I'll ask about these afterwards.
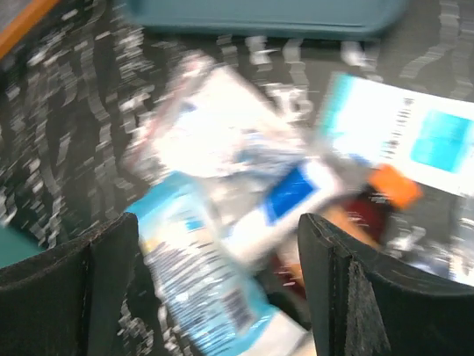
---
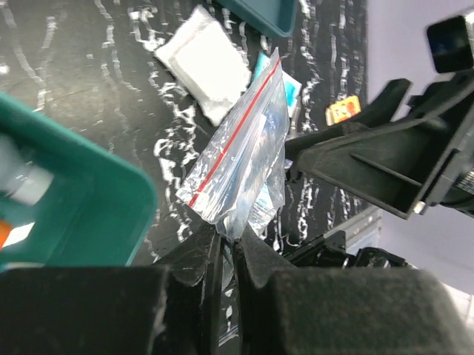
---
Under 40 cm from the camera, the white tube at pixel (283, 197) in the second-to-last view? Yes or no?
Yes
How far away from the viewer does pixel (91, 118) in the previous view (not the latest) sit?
32.4 cm, roughly.
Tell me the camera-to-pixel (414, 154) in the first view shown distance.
I'd say 23.0 cm.
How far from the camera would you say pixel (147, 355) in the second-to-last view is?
It's 29.8 cm away.
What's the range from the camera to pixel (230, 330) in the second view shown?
About 41.7 cm from the camera.
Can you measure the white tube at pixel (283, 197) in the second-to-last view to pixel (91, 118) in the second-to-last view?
It's about 21.2 cm.
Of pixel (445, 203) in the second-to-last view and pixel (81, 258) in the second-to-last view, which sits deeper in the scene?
Looks like pixel (445, 203) in the second-to-last view.
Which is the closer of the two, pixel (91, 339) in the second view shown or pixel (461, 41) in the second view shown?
Going with pixel (91, 339) in the second view shown.
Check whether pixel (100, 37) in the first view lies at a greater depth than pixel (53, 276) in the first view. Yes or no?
Yes
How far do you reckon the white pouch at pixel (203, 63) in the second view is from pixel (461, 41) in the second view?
About 23.4 cm, straight-line.
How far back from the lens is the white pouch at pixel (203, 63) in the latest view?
It's 32.8 cm away.
